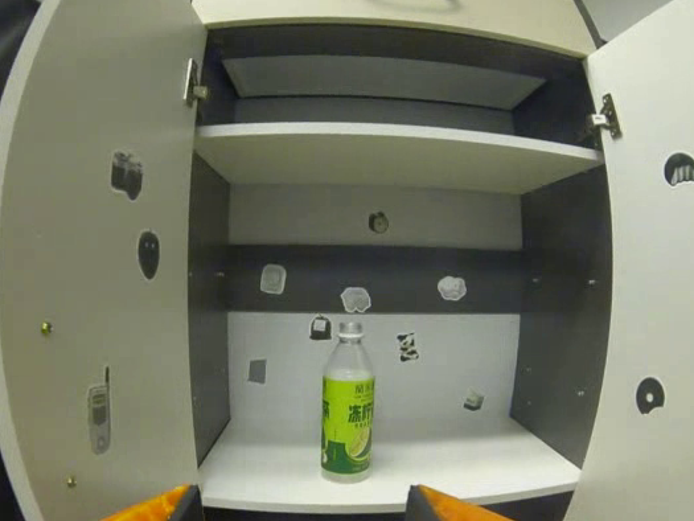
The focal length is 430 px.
The spot at (565, 46) is more remote from the camera than the spot at (177, 447) by 95 mm.
Comparing the spot at (180, 333) and the spot at (109, 266), the smaller distance from the camera belongs to the spot at (109, 266).
Comparing the spot at (261, 15) and the spot at (266, 250), the more distant object is the spot at (266, 250).
The camera sees the spot at (271, 11) at a depth of 399 mm.
